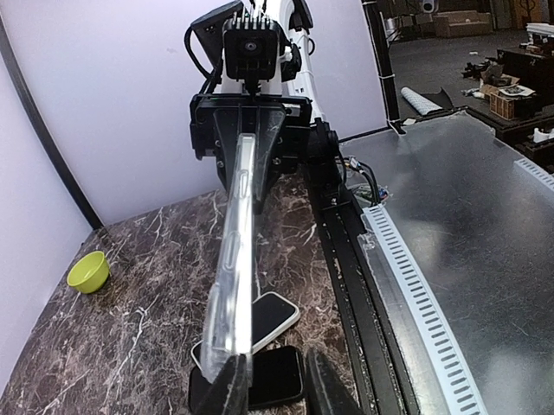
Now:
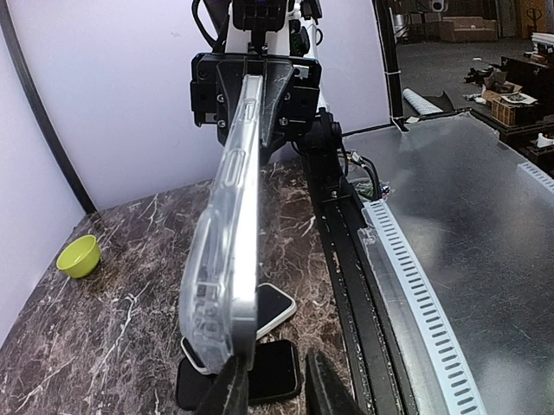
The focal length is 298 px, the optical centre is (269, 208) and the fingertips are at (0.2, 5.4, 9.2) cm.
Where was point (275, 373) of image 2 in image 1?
[281, 378]
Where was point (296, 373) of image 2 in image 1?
[301, 377]
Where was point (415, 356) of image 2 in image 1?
[416, 357]
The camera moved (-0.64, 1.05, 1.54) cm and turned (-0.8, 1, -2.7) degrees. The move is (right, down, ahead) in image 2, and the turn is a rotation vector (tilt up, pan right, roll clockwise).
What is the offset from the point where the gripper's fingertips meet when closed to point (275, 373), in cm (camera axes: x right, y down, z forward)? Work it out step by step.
In image 1: (281, 378)
Lens distortion: too large to triangulate
Estimated depth ≈ 29.2 cm
Right of the camera ≈ 0.6 cm
Down from the camera ≈ 18.1 cm
From the fingertips = (right, down, depth) − fingertips = (0.6, 18.1, 29.2) − (0.2, 5.4, 9.2) = (0.4, 12.7, 20.0) cm
Would closing now pinch that exact spot? no
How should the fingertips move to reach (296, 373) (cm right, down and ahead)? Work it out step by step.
In image 1: (301, 377)
Lens distortion: too large to triangulate
Estimated depth ≈ 28.6 cm
Right of the camera ≈ 2.9 cm
Down from the camera ≈ 17.8 cm
From the fingertips = (right, down, depth) − fingertips = (2.9, 17.8, 28.6) − (0.2, 5.4, 9.2) = (2.7, 12.4, 19.4) cm
Would closing now pinch that exact spot? no
